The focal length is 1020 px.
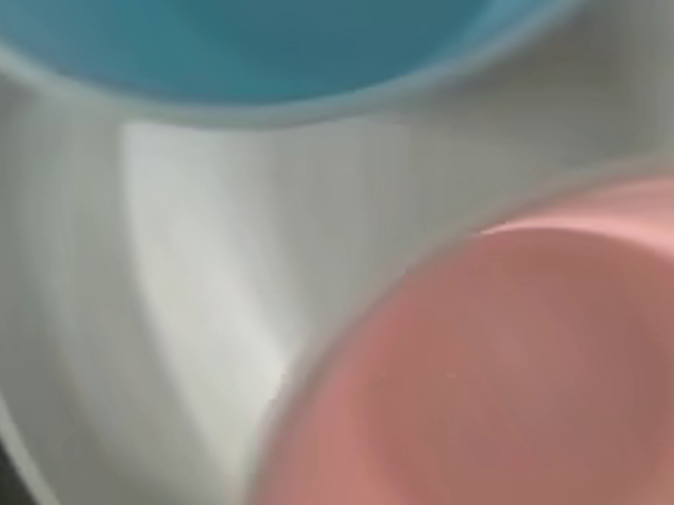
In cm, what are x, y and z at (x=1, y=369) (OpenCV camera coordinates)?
(-5.1, 1.8, 15.0)

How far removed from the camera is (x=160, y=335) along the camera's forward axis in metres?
0.168

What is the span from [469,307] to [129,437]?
0.192 feet

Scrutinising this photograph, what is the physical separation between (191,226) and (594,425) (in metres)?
0.071

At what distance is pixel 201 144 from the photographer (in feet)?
0.546

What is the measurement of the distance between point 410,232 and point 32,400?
66 mm

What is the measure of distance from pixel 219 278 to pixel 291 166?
0.87 inches

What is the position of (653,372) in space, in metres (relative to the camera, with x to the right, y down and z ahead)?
(0.046, 0.018, 0.155)

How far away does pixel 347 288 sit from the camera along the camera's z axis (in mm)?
169

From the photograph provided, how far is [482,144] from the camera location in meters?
0.168

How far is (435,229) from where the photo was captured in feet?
0.554

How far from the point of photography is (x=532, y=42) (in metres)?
0.167

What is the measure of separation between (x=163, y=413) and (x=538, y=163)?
7.4 cm

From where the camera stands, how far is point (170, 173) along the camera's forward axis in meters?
0.166

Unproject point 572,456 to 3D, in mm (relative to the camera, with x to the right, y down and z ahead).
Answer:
(36, 31, 159)

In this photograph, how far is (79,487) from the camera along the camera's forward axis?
15.4 cm

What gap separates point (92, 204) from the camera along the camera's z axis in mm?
163

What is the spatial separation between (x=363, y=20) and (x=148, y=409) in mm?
72
